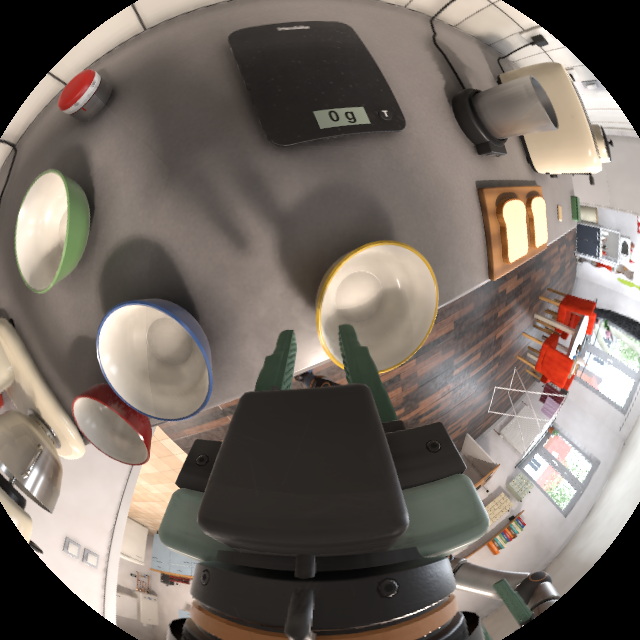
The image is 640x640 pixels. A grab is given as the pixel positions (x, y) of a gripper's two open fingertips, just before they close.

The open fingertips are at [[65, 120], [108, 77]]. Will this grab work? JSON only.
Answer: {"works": true}

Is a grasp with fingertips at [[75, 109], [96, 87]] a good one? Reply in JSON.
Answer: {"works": false, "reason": "too_narrow"}

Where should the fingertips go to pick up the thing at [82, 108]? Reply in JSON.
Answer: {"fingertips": [[61, 121], [110, 70]]}

